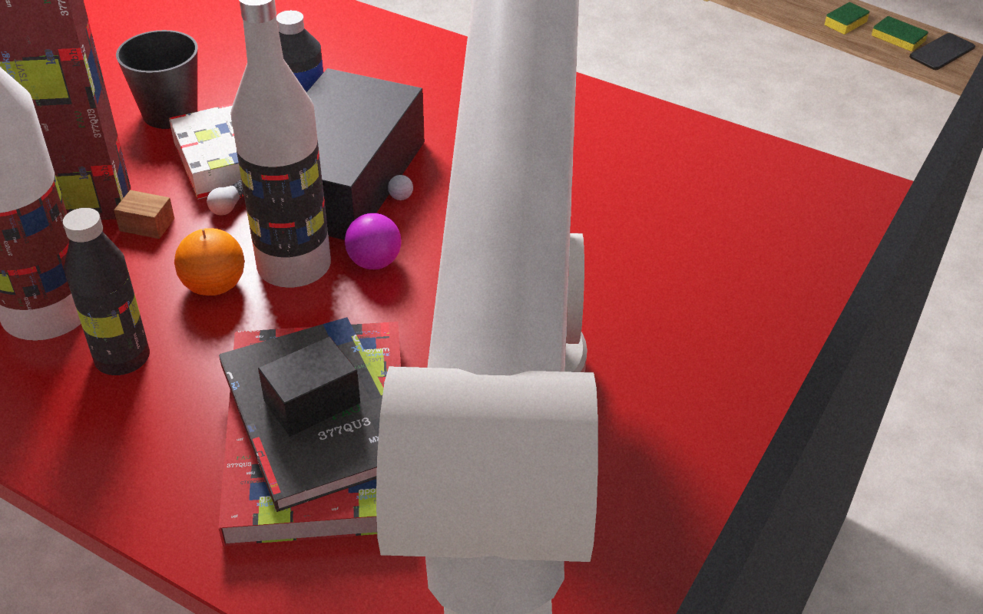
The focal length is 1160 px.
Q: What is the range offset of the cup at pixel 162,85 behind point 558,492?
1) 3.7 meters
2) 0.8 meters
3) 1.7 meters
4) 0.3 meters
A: 2
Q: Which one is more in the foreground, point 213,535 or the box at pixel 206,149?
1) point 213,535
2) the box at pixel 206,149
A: 1
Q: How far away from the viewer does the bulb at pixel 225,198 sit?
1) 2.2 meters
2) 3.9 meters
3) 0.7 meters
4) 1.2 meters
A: 4
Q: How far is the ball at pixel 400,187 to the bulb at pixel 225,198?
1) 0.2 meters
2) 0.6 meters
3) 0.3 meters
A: 1
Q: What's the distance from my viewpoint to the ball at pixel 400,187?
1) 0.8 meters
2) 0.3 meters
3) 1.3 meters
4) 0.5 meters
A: 3
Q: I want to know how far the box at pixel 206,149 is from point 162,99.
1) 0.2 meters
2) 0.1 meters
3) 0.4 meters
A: 2
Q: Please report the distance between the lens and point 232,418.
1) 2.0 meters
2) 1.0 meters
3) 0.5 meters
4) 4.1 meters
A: 2
